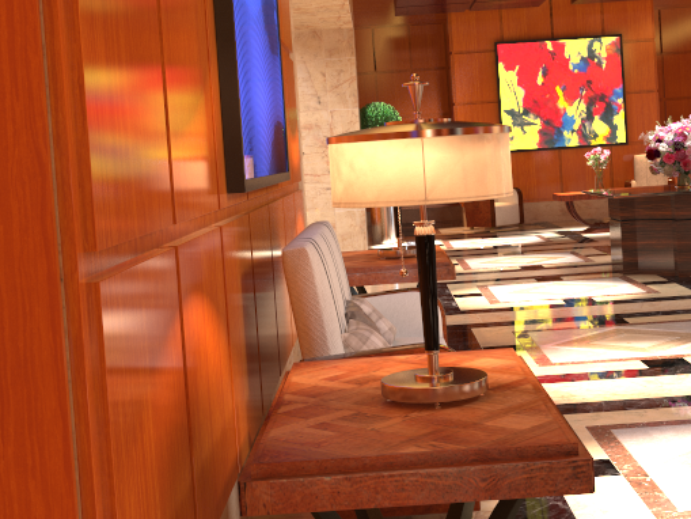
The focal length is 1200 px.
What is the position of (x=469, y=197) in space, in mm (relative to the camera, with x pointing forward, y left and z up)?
(2775, -286, 143)

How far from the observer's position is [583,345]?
7205 mm

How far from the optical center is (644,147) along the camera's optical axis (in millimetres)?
18776

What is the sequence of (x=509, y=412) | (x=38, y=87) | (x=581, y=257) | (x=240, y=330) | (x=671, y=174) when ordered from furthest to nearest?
(x=581, y=257) > (x=671, y=174) > (x=240, y=330) > (x=509, y=412) > (x=38, y=87)

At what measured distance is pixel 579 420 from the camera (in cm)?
529

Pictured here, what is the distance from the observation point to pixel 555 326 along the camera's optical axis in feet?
26.3

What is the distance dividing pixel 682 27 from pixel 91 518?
20265 millimetres

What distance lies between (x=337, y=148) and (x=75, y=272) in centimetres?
103

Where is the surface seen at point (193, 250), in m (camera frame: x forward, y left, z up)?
(3.04, 0.38, 0.02)

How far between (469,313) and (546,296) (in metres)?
0.94

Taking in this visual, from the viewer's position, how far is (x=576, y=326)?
7.97 meters

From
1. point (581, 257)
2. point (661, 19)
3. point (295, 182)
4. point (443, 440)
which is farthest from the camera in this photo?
point (661, 19)

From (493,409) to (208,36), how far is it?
1462 mm

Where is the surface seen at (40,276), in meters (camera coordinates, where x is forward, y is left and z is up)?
(1.95, 0.49, -0.03)

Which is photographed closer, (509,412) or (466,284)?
(509,412)

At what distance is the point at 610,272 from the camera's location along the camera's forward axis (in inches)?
436

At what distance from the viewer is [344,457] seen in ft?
8.19

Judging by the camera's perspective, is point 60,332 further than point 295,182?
No

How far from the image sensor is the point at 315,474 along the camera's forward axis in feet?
8.14

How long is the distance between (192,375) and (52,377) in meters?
0.96

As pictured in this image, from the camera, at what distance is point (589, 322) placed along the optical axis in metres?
8.10

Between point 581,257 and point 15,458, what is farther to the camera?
point 581,257

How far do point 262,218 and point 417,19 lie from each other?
16562mm
